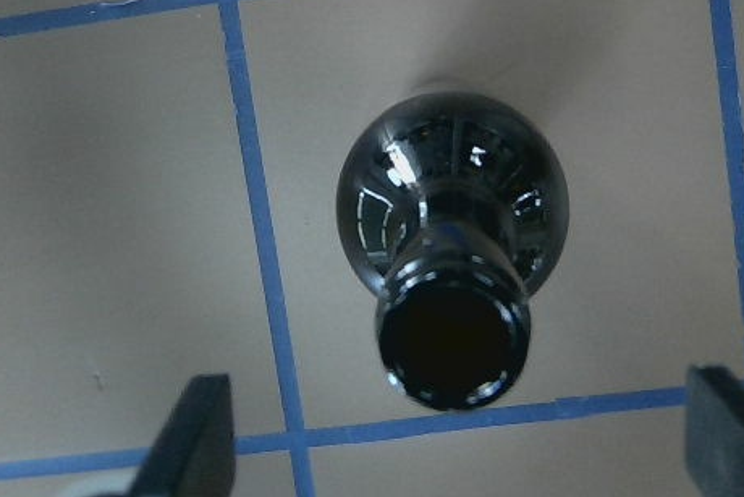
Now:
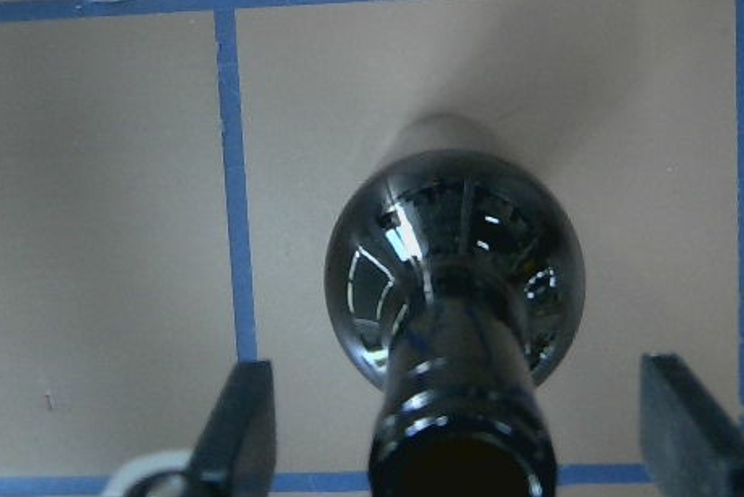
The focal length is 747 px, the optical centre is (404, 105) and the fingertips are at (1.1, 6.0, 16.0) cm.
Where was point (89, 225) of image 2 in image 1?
[119, 214]
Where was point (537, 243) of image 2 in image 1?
[523, 169]
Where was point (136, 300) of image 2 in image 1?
[170, 279]
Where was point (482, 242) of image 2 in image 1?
[472, 164]
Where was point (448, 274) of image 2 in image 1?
[442, 191]
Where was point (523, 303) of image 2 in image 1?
[511, 218]
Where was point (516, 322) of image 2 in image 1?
[505, 234]
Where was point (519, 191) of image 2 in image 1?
[505, 125]
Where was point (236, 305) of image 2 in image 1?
[264, 276]
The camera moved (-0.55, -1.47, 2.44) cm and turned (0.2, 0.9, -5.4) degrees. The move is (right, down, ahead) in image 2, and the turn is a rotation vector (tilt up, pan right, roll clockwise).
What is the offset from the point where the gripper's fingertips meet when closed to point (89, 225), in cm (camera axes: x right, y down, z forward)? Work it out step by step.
In image 1: (119, 214)
Lens distortion: small
With the camera's turn undone = (119, 214) rotated by (-0.2, -0.9, 5.4) degrees = (96, 189)
Disparity in y = 189 - 225 = -36 px
Pixels from centre = 189 - 105 = 84 px
Depth = (focal length * move down - pixels from centre * move ahead) / disparity = (747 * (-1.47) - 84 * 2.44) / (-36) = (-1098.09 - 204.96) / (-36) = -1303.05 / (-36) = 36.2 cm
Right of the camera = (x - centre x) * depth / focal length = (89 - 404) * 36.2 / 747 = -15.3 cm
Down from the camera = (y - centre y) * depth / focal length = (225 - 105) * 36.2 / 747 = 5.8 cm
From the fingertips = (right, down, depth) - fingertips = (-15.3, 5.8, 36.2) - (1.1, 6.0, 16.0) = (-16.4, -0.2, 20.2) cm
Would closing now pinch that exact spot? no
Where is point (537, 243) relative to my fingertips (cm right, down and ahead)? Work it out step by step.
In image 1: (523, 169)
Lens distortion: small
With the camera's turn undone = (523, 169) rotated by (-0.2, -0.9, 5.4) degrees = (504, 182)
Disparity in y = 182 - 243 = -61 px
Pixels from centre = 182 - 105 = 77 px
Depth = (focal length * move down - pixels from centre * move ahead) / disparity = (747 * (-1.47) - 77 * 2.44) / (-61) = (-1098.09 - 187.88) / (-61) = -1285.97 / (-61) = 21.1 cm
Right of the camera = (x - centre x) * depth / focal length = (537 - 404) * 21.1 / 747 = 3.8 cm
Down from the camera = (y - centre y) * depth / focal length = (243 - 105) * 21.1 / 747 = 3.9 cm
From the fingertips = (right, down, depth) - fingertips = (3.8, 3.9, 21.1) - (1.1, 6.0, 16.0) = (2.7, -2.1, 5.1) cm
Would closing now pinch that exact spot? no
